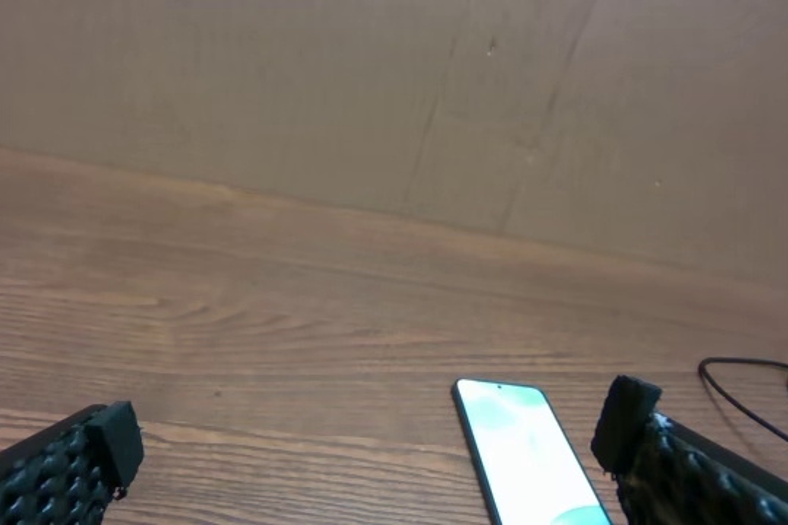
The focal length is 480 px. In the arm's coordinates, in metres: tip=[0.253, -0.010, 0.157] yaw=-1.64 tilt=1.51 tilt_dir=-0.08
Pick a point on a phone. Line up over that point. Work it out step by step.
Phone: at (534, 481)
Going straight down, the gripper lands: below the picture
Offset right in the picture ≈ 0.159 m
Offset up in the picture ≈ 0.126 m
Picture right, in the arm's axes = (cos(yaw), sin(yaw)) = (cos(-1.64), sin(-1.64)) = (-0.069, -0.998)
Picture up, in the arm's axes = (-sin(yaw), cos(yaw)) = (0.998, -0.069)
Move = offset right × picture right + offset up × picture up = 0.159 × (-0.069, -0.998) + 0.126 × (0.998, -0.069) = (0.115, -0.167) m
Target = tip + move = (0.253, -0.010) + (0.115, -0.167) = (0.368, -0.177) m
Distance to move = √(0.115² + (-0.167)²) = 0.203 m
Lined up to begin with (within 0.02 m)? 0.203 ≥ 0.02, so no
